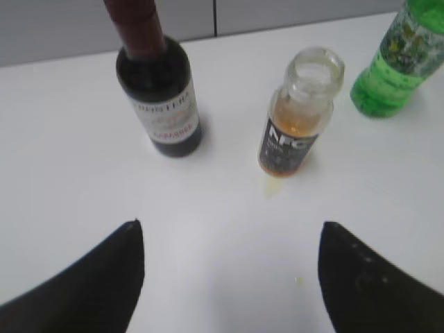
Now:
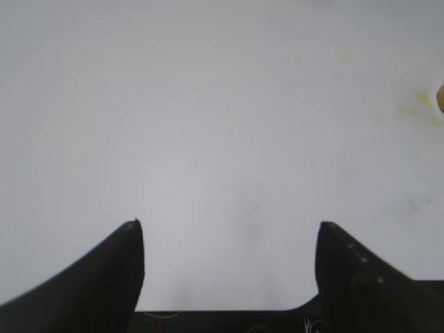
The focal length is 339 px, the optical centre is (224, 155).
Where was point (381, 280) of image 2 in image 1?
on the gripper
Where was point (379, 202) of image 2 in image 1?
out of view
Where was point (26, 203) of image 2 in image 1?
out of view
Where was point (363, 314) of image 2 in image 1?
on the gripper
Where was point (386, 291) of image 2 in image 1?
on the gripper
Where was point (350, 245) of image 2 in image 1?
on the gripper
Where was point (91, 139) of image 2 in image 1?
out of view
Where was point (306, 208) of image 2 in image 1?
out of view
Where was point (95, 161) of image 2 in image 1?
out of view
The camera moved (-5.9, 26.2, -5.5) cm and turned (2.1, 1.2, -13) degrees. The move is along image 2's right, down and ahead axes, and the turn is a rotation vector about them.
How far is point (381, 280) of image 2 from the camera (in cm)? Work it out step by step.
Match in image 1: it moves with the camera, so can't triangulate
Depth: about 8.0 cm
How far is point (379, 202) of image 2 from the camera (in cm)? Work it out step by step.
Match in image 1: out of view, so can't triangulate
Depth: about 33.7 cm
